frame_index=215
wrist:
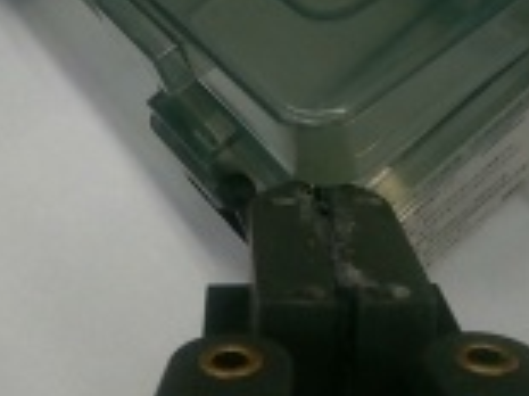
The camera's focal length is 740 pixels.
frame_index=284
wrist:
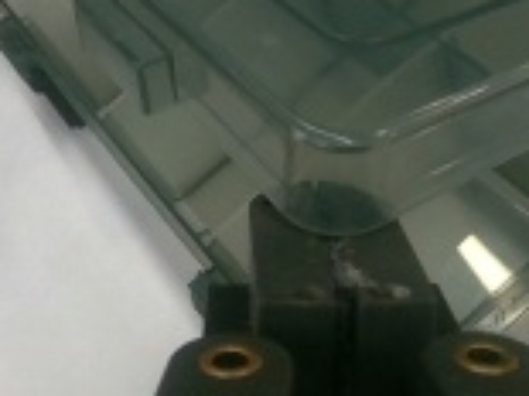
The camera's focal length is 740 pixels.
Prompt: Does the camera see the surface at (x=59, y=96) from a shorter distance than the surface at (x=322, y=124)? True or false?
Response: False.

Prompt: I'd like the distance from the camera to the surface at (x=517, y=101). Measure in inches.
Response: 3.7 inches.

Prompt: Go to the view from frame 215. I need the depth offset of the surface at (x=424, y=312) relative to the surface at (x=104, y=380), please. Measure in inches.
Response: -2.8 inches.

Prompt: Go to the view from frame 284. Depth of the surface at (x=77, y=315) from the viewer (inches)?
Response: 8.0 inches.

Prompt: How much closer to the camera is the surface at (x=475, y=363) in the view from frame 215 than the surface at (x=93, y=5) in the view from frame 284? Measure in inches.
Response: 1.9 inches.

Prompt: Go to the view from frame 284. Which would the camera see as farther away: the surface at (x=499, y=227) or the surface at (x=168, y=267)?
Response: The surface at (x=168, y=267).

